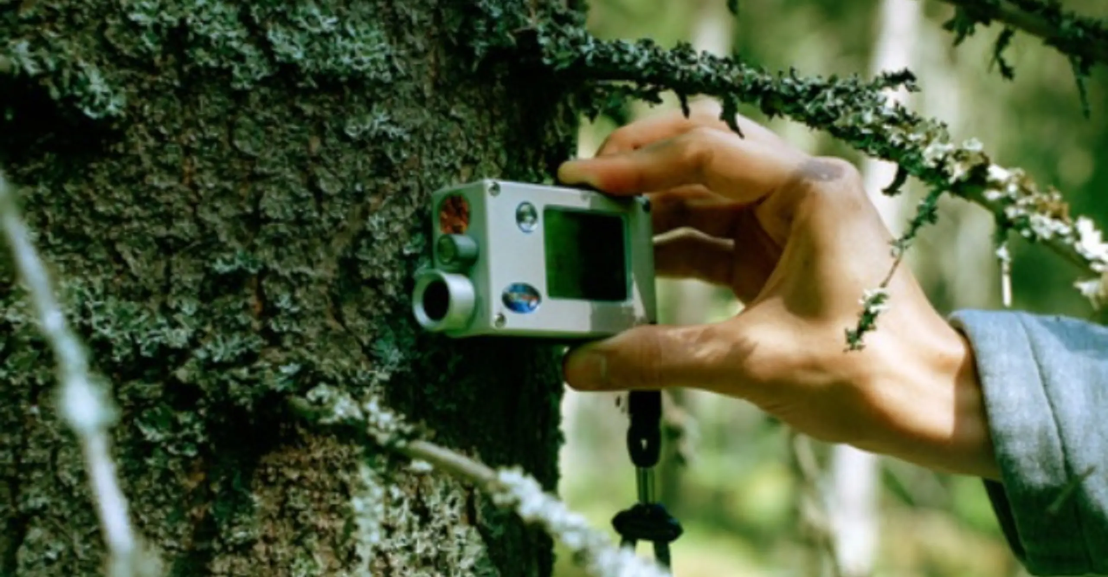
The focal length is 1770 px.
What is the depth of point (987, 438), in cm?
68.6
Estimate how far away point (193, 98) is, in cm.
58.9
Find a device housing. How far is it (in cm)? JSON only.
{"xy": [536, 263], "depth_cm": 64.0}
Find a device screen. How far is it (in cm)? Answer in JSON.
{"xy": [585, 254], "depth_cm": 66.5}
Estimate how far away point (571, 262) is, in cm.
65.8
